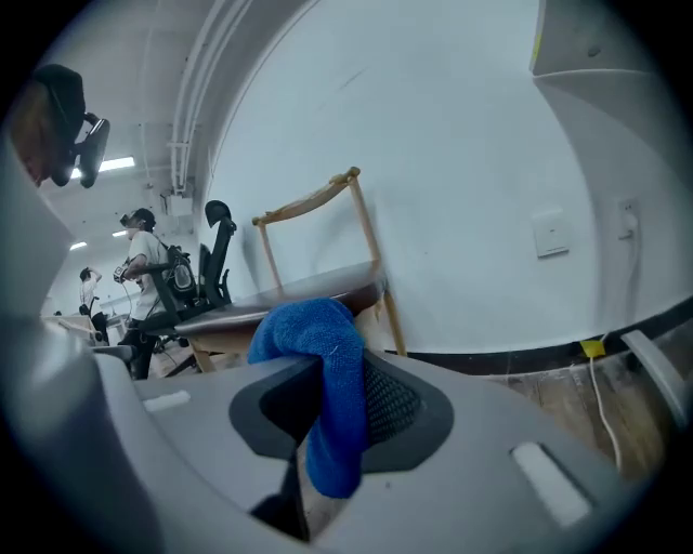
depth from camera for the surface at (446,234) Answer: About 0.372 m
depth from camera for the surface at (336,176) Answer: About 0.441 m
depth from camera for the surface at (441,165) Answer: About 0.335 m
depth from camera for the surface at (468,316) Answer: About 0.369 m
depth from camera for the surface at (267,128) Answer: About 0.755 m
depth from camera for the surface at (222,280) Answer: About 0.973 m
